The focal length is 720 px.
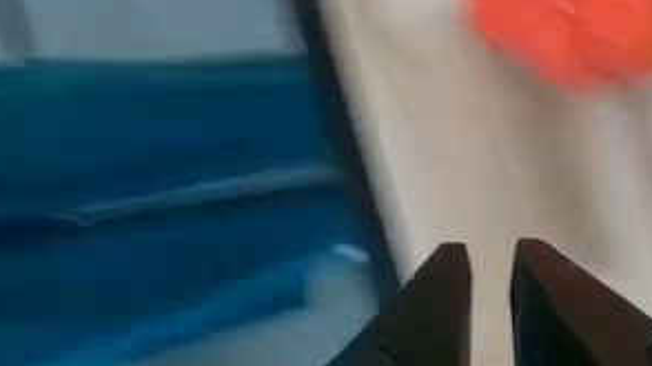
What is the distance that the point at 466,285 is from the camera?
0.286 feet

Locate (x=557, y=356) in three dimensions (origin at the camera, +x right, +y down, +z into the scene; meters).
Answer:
(0.027, 0.020, 0.080)

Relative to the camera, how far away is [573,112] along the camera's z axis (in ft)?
0.745

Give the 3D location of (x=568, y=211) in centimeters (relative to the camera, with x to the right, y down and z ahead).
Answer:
(8.2, 1.0, 23.3)

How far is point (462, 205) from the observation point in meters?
0.259

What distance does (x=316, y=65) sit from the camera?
0.289 metres

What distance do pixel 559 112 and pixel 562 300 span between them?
0.162 m

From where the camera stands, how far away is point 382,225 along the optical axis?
28.3 cm

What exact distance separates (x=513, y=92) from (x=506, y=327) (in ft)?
0.278

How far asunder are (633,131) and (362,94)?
105 mm

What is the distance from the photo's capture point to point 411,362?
0.068 m

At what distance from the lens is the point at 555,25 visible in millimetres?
173

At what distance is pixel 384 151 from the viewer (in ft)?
0.907

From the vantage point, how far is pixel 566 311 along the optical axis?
3.07 inches

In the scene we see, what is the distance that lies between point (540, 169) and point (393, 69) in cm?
6.8

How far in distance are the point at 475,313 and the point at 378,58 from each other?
10.2 cm

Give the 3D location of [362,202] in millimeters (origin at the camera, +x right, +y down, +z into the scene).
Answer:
(16, 8, 287)

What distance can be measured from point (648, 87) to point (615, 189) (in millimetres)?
35
